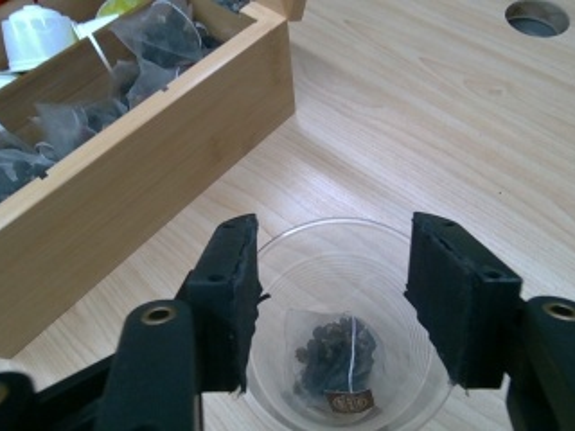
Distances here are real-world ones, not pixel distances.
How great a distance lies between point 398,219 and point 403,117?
0.08 meters

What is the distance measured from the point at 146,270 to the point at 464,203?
0.20 meters

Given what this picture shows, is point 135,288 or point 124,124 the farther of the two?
point 135,288

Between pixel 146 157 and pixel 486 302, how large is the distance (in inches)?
6.98

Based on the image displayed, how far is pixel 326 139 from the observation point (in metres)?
0.27

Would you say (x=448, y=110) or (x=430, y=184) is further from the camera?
(x=448, y=110)

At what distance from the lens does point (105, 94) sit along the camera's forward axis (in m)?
0.25

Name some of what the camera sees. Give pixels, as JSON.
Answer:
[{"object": "cup", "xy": [335, 223]}, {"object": "pyramid tea bag", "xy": [335, 354]}]

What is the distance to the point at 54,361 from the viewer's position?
210 millimetres

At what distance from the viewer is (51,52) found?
9.35 inches

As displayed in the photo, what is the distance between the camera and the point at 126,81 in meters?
0.24

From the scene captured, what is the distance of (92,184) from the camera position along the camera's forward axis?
187mm

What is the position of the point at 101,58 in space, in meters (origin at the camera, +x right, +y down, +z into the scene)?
(-0.110, -0.094, 0.235)

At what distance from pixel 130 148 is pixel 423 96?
0.20 metres

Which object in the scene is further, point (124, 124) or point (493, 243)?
point (493, 243)

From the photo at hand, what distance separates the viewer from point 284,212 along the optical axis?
24.3cm

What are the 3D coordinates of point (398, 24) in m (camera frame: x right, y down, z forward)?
(0.093, -0.160, 0.322)

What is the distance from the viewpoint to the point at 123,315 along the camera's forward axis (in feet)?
0.72
